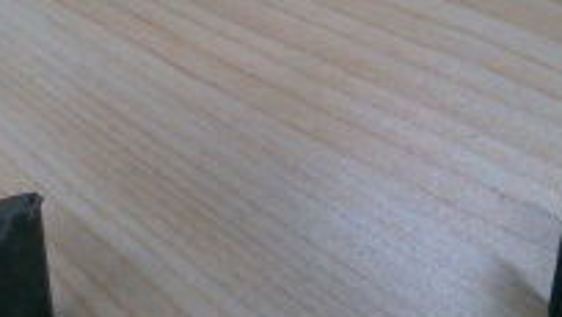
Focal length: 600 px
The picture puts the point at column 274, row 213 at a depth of 10.9 centimeters.
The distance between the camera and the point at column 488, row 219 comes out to 11.1 centimeters.
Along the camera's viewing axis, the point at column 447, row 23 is 13.4 centimeters out.
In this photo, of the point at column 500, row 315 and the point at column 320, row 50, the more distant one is the point at column 320, row 50.
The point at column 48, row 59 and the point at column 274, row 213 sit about 5.9 centimeters from each other.
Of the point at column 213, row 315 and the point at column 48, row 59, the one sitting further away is the point at column 48, row 59.
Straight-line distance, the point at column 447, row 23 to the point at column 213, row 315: 8.2 centimeters.
